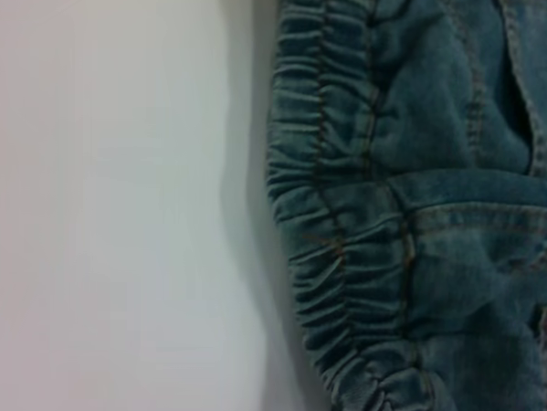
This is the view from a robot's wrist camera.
What's the z-distance of the gathered waist at (345, 265) from the camera?
A: 20.4 cm B: 5.0 cm C: 2.5 cm D: 10.1 cm
=> A: 20.4 cm
What's the z-distance of pixel (373, 133) from the camera?
A: 10.8 cm B: 22.1 cm C: 45.0 cm
=> B: 22.1 cm
What's the z-distance of pixel (83, 127) from the camera?
A: 17.3 cm B: 11.3 cm
=> A: 17.3 cm
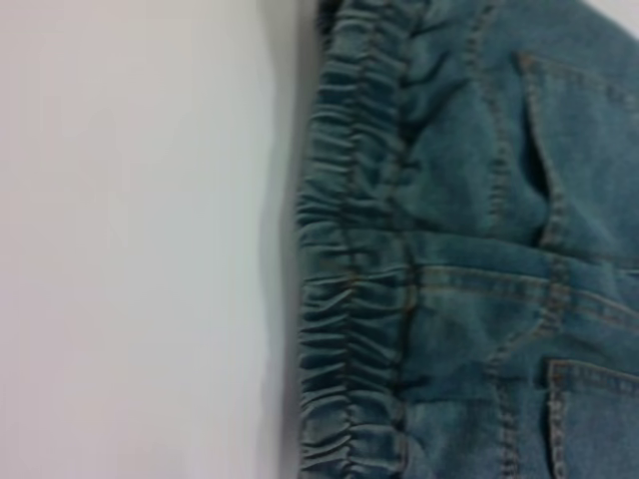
What's the z-distance of the waist at (344, 300) from the camera?
A: 58.6 cm B: 36.9 cm C: 23.2 cm D: 93.0 cm
=> C: 23.2 cm
What's the z-distance of pixel (194, 415) from the camera?
A: 5.3 cm B: 12.9 cm C: 8.3 cm D: 20.2 cm
=> D: 20.2 cm
What's the z-distance of pixel (140, 64) from the camera?
A: 32.0 cm B: 21.3 cm C: 48.0 cm D: 14.2 cm
=> B: 21.3 cm
